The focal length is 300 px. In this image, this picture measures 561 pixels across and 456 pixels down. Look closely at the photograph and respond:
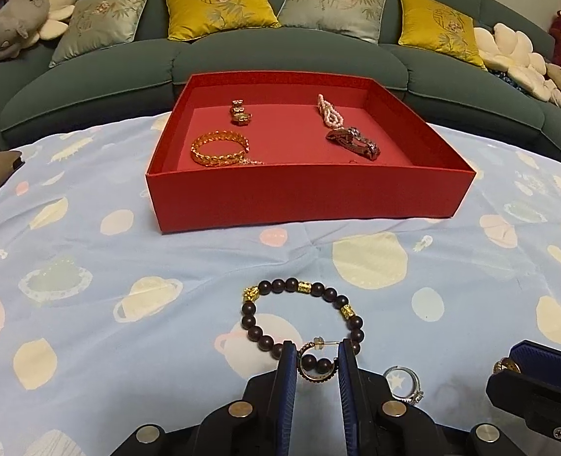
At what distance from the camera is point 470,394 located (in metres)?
0.127

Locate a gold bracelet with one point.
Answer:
[218,149]

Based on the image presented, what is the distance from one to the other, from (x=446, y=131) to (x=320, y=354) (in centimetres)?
38.4

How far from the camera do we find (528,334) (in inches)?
6.00

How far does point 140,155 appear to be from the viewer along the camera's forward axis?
28.6 centimetres

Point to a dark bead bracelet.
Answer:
(301, 319)

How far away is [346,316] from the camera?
0.163m

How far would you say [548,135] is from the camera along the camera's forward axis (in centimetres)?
84.1

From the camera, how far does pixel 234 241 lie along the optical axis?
0.668 ft

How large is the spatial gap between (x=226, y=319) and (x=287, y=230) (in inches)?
3.11

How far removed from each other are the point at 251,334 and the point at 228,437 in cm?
9.0

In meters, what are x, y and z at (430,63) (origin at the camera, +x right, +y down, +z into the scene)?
(0.490, -0.598, 0.864)

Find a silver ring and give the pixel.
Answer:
(405,383)

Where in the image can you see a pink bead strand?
(331, 112)

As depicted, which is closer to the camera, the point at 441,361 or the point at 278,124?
the point at 441,361

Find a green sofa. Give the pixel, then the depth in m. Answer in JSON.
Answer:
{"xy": [299, 57], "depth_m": 0.784}

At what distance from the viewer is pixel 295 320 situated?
163mm

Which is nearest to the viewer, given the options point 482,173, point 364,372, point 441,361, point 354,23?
point 364,372

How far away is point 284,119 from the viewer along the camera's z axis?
1.158 ft

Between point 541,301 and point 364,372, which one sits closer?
point 364,372

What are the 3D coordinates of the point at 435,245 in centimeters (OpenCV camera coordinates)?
(11.6, 1.1, 20.9)

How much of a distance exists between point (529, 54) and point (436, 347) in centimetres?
192.7

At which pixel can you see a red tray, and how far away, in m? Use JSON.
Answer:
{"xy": [309, 200], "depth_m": 0.206}
